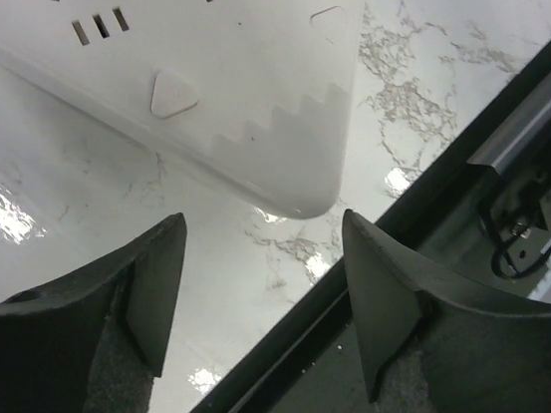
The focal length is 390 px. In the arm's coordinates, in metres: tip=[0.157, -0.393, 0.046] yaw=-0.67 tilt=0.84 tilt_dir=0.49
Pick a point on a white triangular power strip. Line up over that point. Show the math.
White triangular power strip: pixel (208, 44)
Going straight down, the gripper lands at: (230, 205)
Error right in the image ≈ -0.021 m
Error up in the image ≈ 0.064 m
Image right, in the arm's axes = (cos(yaw), sin(yaw)) = (cos(-0.67), sin(-0.67)) = (0.784, -0.621)
Image up, in the arm's axes = (-sin(yaw), cos(yaw)) = (0.621, 0.784)
Move = error right * image right + error up * image up = -0.021 * (0.784, -0.621) + 0.064 * (0.621, 0.784) = (0.023, 0.063) m
New position = tip + move = (0.157, -0.393) + (0.023, 0.063) = (0.180, -0.330) m
Length of the move = sqrt(0.023^2 + 0.063^2) = 0.067 m
Lined up already (within 0.02 m)? 0.067 >= 0.02, so no
